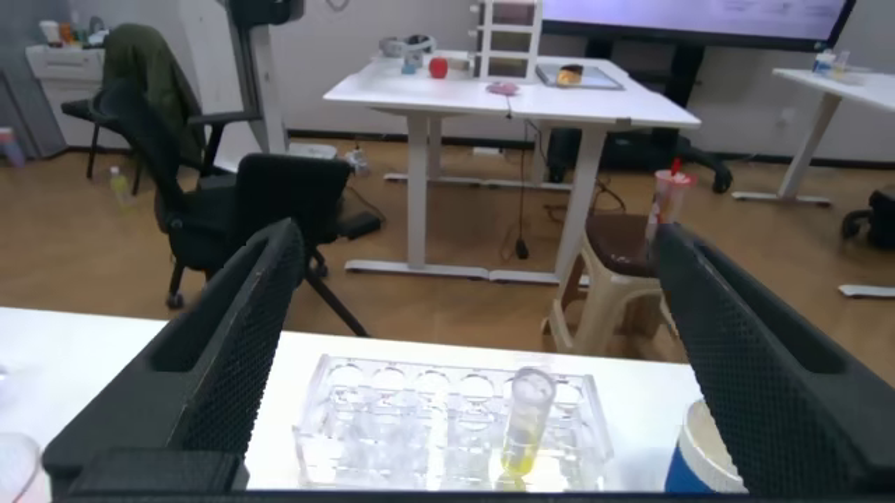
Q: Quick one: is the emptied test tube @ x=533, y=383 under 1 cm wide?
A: no
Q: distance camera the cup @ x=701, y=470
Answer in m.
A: Roughly 0.309 m.
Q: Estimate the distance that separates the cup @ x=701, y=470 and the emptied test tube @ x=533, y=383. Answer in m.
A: 0.129 m
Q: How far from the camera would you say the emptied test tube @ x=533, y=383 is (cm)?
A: Roughly 31.7 cm from the viewpoint.
